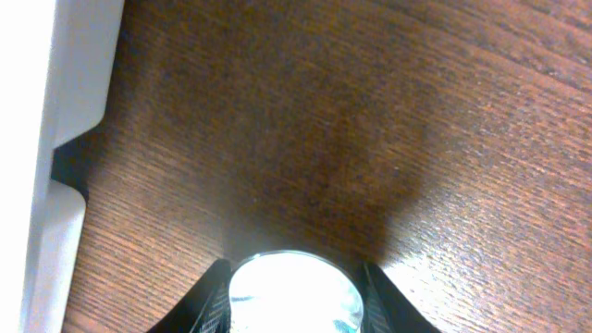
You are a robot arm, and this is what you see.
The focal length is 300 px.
Input: In this image, which is closer: point (x=433, y=252) or point (x=186, y=317)? Reply in plain English.
Output: Point (x=186, y=317), I think.
Input: Report the depth value at point (x=530, y=199). Reply in plain English.
Output: Its depth is about 87 mm.
Input: Does point (x=363, y=123) fall at a range of less than 200 mm from the camera? Answer yes or no.
Output: yes
Input: How far is point (x=530, y=199) located from point (x=363, y=123)? Reply in plain English.
Output: I'd say 54 mm.
Input: Can you tell how far point (x=164, y=28) is from the camera? Reply in plain English.
Output: The depth is 88 mm.
